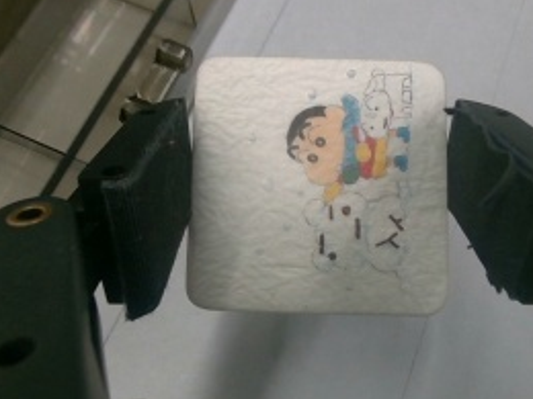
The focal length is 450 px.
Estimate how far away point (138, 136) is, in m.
0.08
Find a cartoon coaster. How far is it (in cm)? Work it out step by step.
Position in the image: (316, 228)
Opposite edges: (193, 182), (446, 189)
Size in pixels = √((446 − 193)² + (189 − 182)²) = 253 px
Physical size ≈ 5.2 cm
Distance from the camera = focal length × physical size / size in pixels = 450 × 5.2 / 253 = 9.2 cm
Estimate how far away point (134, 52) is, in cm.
14.4
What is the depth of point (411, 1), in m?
0.19
